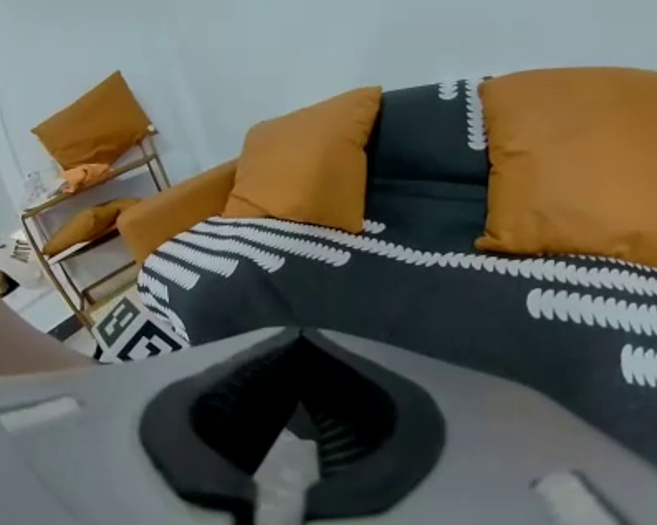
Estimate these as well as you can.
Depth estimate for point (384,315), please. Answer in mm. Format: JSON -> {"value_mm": 362}
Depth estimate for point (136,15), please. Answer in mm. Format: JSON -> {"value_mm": 737}
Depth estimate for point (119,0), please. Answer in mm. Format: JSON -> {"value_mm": 623}
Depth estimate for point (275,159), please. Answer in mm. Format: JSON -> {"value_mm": 656}
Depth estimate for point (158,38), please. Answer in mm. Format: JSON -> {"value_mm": 888}
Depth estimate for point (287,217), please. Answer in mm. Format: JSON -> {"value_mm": 649}
